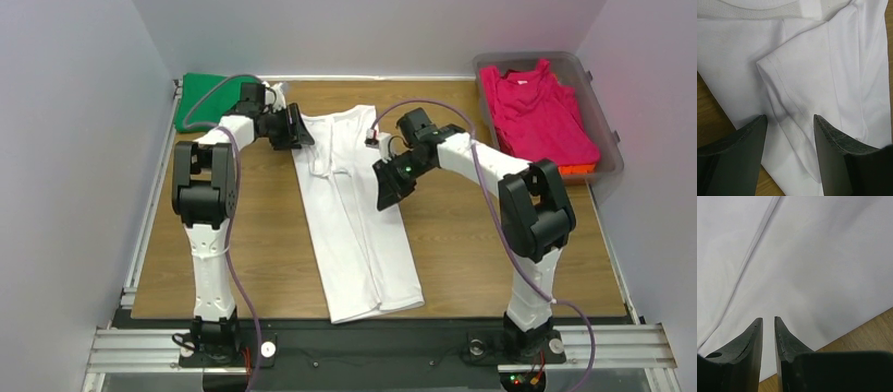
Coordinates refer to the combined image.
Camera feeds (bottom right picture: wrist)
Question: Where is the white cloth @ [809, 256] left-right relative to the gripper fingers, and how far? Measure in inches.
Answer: 1.5 in right to line up with the white cloth @ [809, 256].

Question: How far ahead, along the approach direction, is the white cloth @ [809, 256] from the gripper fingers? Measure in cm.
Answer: Something like 5.6 cm.

